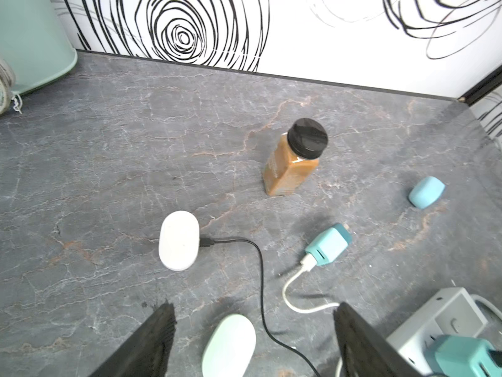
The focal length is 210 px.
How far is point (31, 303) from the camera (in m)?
0.195
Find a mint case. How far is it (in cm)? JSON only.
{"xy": [229, 346], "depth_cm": 19.7}
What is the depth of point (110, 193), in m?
0.252
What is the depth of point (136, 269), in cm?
22.7
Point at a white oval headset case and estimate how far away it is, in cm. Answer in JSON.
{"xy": [178, 239], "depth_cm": 22.5}
